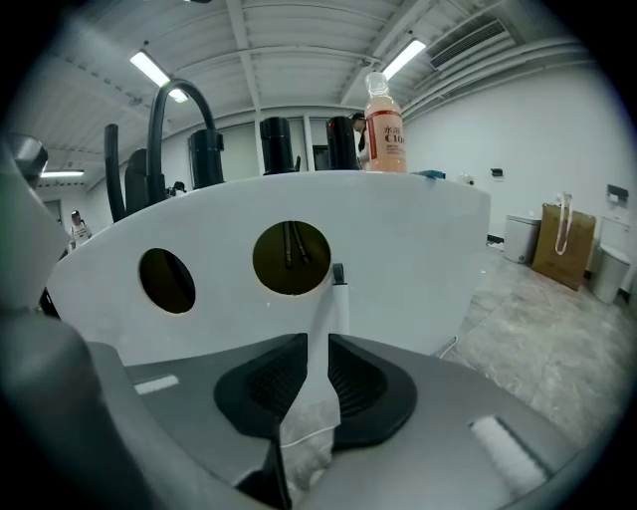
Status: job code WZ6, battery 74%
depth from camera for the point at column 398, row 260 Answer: 22.9cm
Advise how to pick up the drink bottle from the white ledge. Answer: grip it gently around the middle and keep it upright
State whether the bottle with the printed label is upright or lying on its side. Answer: upright
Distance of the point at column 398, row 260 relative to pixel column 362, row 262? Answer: 6.7cm
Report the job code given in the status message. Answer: The job code is WZ6.
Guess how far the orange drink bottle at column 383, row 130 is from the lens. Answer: 17.3cm
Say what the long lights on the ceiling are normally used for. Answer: lighting up the room
